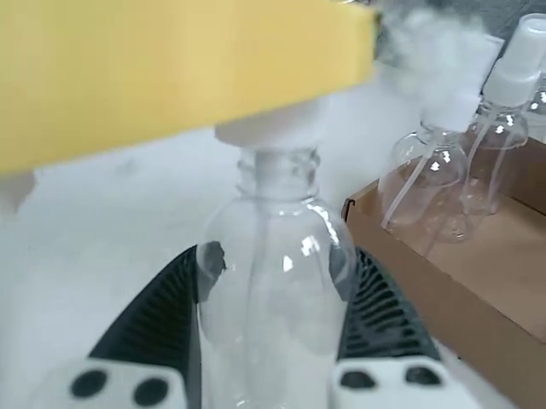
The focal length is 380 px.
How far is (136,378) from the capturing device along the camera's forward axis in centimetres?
7.4

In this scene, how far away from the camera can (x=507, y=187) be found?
0.318 meters

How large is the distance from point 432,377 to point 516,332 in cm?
13.1

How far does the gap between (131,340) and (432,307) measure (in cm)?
17.4

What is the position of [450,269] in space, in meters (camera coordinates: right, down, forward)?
(0.117, 0.045, 0.266)

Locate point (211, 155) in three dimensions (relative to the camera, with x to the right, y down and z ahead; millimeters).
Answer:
(-70, -49, 382)

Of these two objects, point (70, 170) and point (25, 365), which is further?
point (70, 170)

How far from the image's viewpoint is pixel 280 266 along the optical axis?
11.0 centimetres

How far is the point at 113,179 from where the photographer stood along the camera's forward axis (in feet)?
1.148

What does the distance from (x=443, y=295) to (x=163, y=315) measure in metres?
0.160

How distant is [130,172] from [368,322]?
0.314 m

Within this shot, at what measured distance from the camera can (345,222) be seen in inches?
9.60

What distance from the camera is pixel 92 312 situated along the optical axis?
0.242 meters

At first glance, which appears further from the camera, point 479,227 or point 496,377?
point 479,227

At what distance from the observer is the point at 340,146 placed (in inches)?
15.49

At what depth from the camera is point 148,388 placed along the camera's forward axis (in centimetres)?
7.3

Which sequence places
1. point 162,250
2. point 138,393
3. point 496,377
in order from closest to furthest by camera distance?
point 138,393, point 496,377, point 162,250

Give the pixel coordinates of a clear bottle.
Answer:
(273, 316)
